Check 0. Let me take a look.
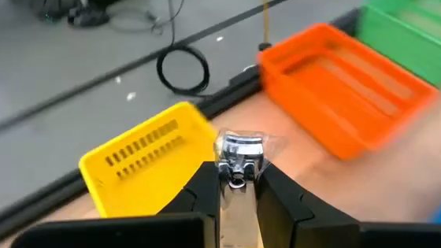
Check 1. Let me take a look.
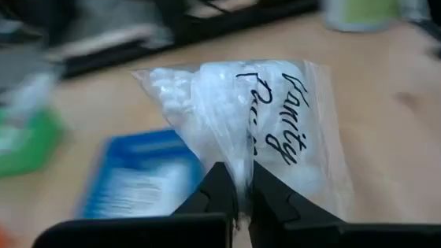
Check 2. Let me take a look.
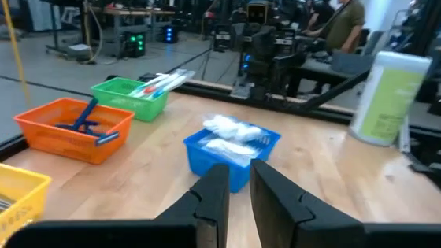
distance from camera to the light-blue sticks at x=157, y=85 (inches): 23.4
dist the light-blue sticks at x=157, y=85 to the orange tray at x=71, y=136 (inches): 10.3
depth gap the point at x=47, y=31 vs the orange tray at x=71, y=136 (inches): 174.2
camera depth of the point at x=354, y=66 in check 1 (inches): 13.8
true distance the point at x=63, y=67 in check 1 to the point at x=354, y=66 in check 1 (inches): 22.6
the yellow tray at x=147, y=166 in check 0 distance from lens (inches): 10.4
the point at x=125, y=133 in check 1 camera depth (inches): 15.0
